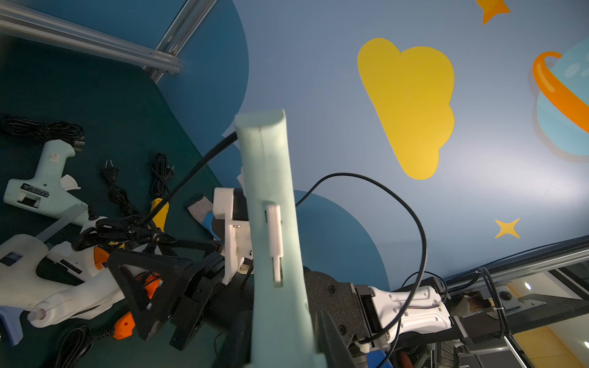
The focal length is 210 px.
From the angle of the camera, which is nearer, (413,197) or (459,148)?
(459,148)

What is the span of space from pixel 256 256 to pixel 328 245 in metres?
0.653

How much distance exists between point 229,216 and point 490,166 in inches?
25.53

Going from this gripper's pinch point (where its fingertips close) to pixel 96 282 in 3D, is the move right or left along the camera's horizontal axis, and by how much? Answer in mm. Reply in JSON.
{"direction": "left", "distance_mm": 236}

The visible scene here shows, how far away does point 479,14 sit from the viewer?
426 millimetres

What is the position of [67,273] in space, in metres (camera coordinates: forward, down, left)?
(0.303, 0.103, 0.330)

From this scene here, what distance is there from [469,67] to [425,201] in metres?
0.308

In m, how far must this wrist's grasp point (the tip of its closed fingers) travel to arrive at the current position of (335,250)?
0.639

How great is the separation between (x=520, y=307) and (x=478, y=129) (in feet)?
1.429

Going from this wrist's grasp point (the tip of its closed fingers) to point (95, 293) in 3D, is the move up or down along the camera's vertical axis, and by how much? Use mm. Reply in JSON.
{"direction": "down", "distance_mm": 57}

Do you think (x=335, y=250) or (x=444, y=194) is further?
(x=335, y=250)

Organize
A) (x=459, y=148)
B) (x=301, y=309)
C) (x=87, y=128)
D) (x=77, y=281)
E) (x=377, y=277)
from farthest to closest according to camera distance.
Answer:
(x=377, y=277), (x=459, y=148), (x=87, y=128), (x=77, y=281), (x=301, y=309)

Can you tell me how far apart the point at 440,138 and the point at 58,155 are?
0.774 m

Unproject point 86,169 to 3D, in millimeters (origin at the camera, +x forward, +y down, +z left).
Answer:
(379, -50, 377)

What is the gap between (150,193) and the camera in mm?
461

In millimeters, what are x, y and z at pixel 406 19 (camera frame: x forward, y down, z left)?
(457, -371, -257)

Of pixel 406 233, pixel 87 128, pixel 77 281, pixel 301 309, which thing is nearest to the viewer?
pixel 301 309

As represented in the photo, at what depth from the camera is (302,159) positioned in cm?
62.4

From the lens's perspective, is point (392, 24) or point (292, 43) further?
point (292, 43)

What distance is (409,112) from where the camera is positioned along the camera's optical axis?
51.6 centimetres

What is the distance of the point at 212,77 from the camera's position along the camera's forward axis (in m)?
0.599

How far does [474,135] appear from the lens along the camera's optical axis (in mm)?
500

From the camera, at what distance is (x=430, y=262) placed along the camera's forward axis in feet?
2.101

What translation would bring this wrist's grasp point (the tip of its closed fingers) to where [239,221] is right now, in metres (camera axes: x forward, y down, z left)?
(0.100, -0.030, 0.049)

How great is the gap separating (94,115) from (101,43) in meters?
0.144

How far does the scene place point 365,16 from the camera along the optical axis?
0.473 metres

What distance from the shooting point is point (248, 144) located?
76mm
